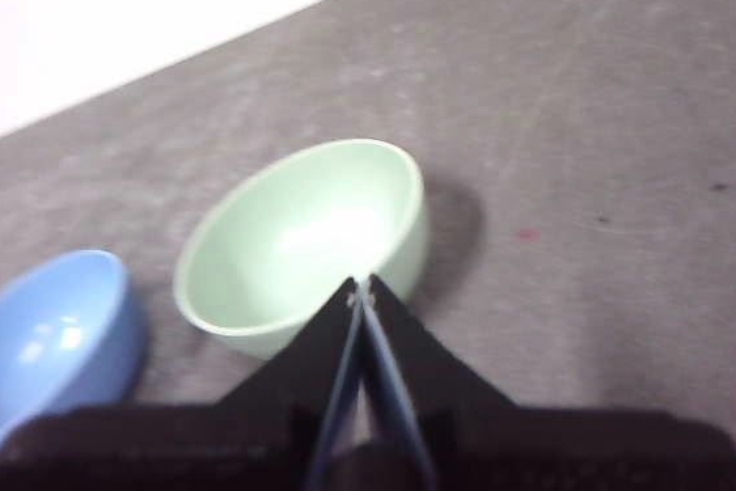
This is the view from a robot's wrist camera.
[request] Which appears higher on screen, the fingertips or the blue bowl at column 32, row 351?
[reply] the fingertips
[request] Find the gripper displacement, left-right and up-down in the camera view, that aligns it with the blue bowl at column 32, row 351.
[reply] left 21.3 centimeters, then down 17.1 centimeters
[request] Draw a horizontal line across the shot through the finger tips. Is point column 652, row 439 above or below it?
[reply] below
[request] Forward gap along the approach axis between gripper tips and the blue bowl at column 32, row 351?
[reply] 20.2 centimeters
